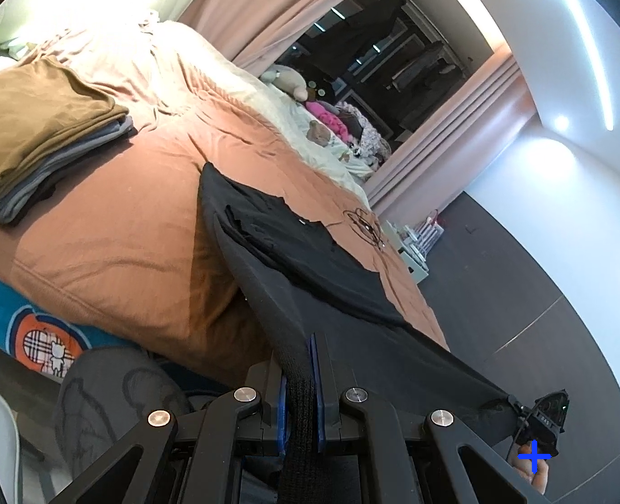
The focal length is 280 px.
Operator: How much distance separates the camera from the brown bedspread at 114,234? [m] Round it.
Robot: 0.3m.
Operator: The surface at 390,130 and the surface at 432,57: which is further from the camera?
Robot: The surface at 390,130.
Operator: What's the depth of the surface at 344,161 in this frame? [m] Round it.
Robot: 2.0m.
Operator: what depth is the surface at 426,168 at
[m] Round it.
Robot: 2.0m.
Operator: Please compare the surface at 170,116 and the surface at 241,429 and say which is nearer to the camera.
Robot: The surface at 241,429.
